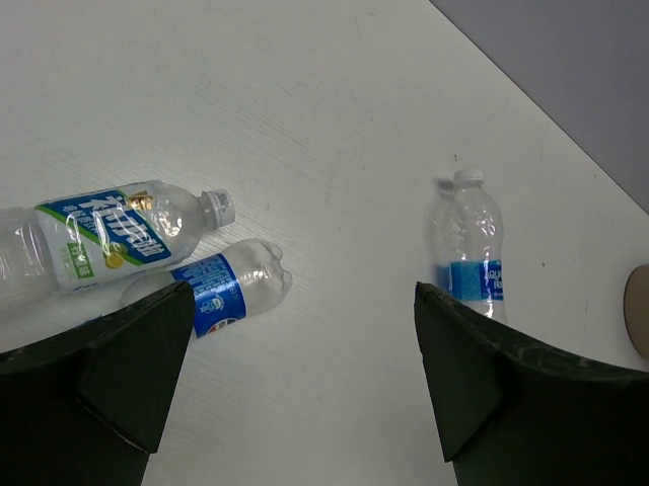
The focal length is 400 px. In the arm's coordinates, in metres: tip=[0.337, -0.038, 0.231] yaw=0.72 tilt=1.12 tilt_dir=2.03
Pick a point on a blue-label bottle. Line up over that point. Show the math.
Blue-label bottle: at (218, 289)
Going straight down, the gripper lands at: (205, 302)
Gap right in the picture: about 0.009 m
Gap up in the picture: about 0.010 m
Picture right, in the arm's axes = (cos(yaw), sin(yaw)) = (cos(0.72), sin(0.72)) = (0.752, 0.659)
Picture up, in the arm's axes = (-sin(yaw), cos(yaw)) = (-0.659, 0.752)
Move = gap right * picture right + gap up * picture up = 0.009 * (0.752, 0.659) + 0.010 * (-0.659, 0.752) = (0.000, 0.013) m
Goal = tip + move = (0.337, -0.038) + (0.000, 0.013) = (0.337, -0.025) m
Distance to move = sqrt(0.000^2 + 0.013^2) = 0.013 m
Lined up before the move (within 0.02 m)? 0.013 < 0.02, so yes
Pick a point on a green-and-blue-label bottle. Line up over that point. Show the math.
Green-and-blue-label bottle: at (101, 228)
Going straight down, the gripper lands at: (205, 302)
Gap right in the picture: about -0.071 m
Gap up in the picture: about 0.046 m
Picture right, in the arm's axes = (cos(yaw), sin(yaw)) = (cos(0.72), sin(0.72)) = (0.752, 0.659)
Picture up, in the arm's axes = (-sin(yaw), cos(yaw)) = (-0.659, 0.752)
Move = gap right * picture right + gap up * picture up = -0.071 * (0.752, 0.659) + 0.046 * (-0.659, 0.752) = (-0.084, -0.012) m
Goal = tip + move = (0.337, -0.038) + (-0.084, -0.012) = (0.253, -0.050) m
Distance to move = sqrt((-0.084)^2 + (-0.012)^2) = 0.085 m
Lined up before the move (within 0.02 m)? 0.085 >= 0.02, so no
